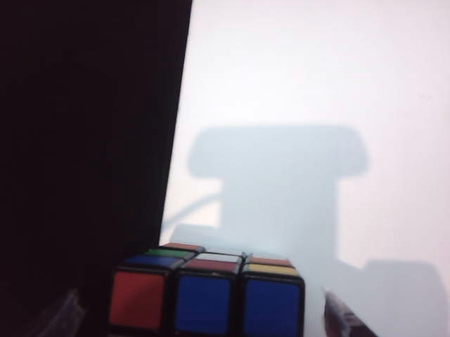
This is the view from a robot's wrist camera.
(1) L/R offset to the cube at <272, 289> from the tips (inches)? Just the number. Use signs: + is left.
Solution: -0.8
